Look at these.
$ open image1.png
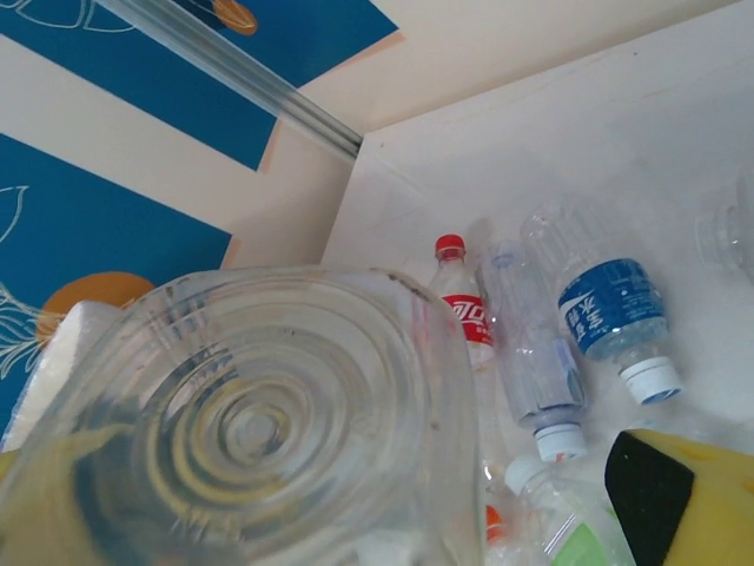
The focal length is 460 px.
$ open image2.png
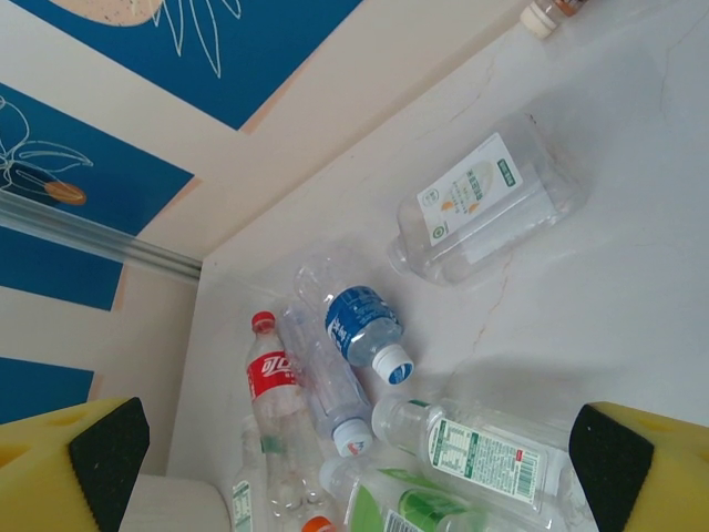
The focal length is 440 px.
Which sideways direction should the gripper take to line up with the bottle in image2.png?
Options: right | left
right
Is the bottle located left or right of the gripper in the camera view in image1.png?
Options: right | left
right
